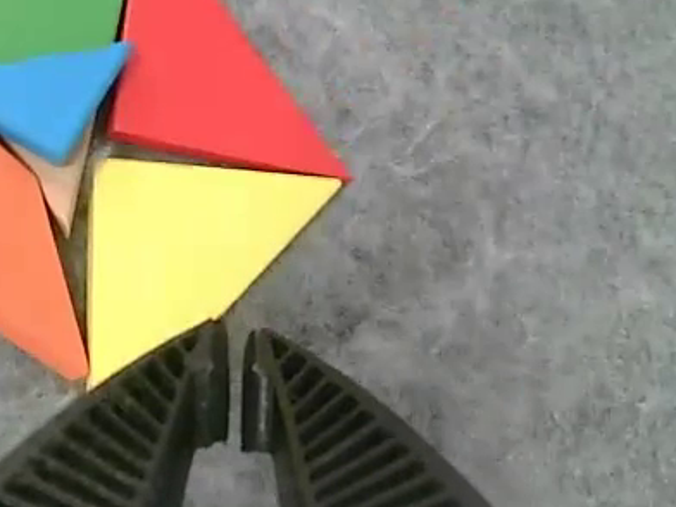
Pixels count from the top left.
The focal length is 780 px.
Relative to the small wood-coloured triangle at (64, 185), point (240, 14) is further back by 3.1 centimetres.
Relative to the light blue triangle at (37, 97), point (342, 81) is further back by 5.0 centimetres.
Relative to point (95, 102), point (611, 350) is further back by 6.8 centimetres.
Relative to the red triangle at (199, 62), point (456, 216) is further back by 3.3 centimetres.
